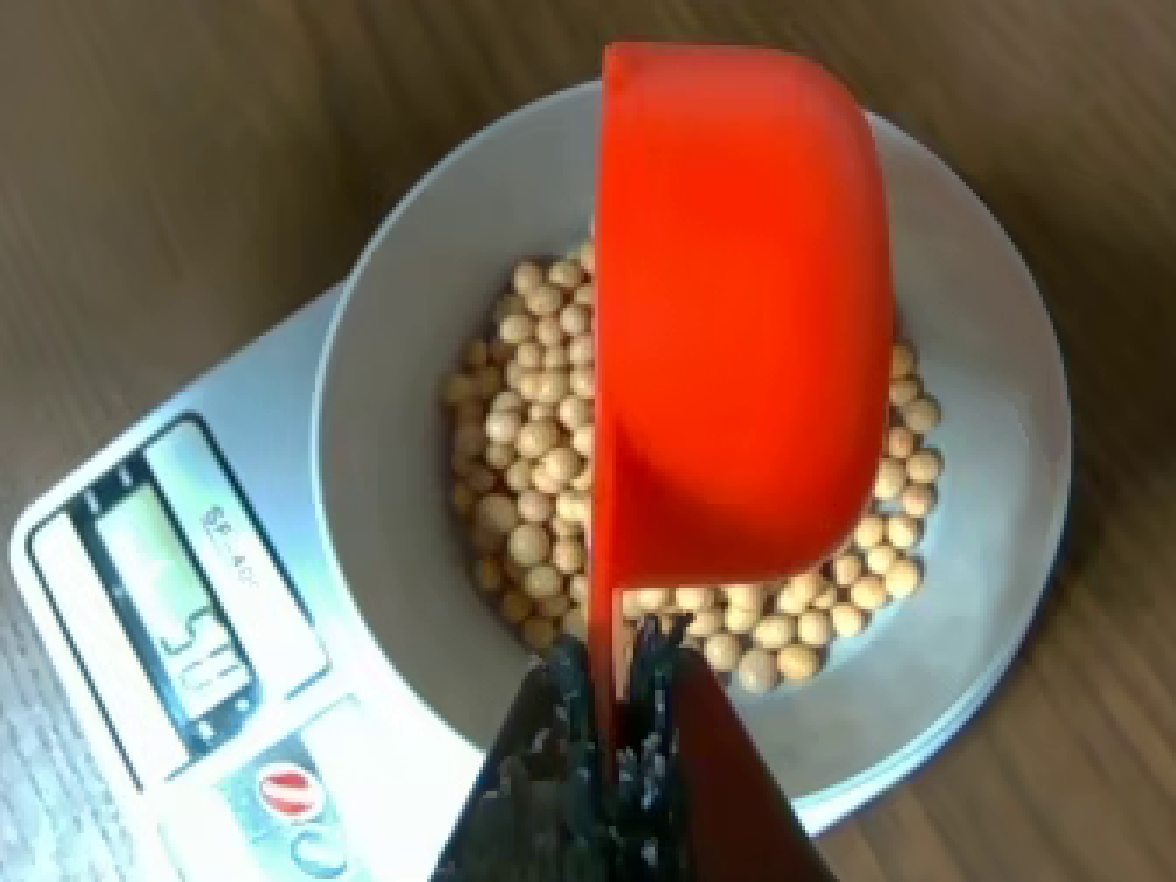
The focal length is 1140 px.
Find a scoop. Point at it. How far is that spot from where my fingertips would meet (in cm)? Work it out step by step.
Where the fingertips would meet: at (581, 762), depth ≈ 9.5 cm
Scoop: at (740, 194), depth ≈ 9.5 cm
Forward = object depth - fingertip depth = 9.5 - 9.5 = 0.0 cm
Right of the fingertips ≈ 1.3 cm
Down from the fingertips ≈ -4.7 cm
Straight-line distance = √(forward² + right² + down²) = √(0.0² + 1.3² + (-4.7)²) = 4.9 cm
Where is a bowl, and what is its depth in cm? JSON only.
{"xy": [848, 729], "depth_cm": 18.0}
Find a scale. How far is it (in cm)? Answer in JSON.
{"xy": [288, 771], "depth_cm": 24.2}
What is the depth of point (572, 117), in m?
0.196
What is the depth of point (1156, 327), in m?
0.253
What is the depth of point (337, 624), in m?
0.244
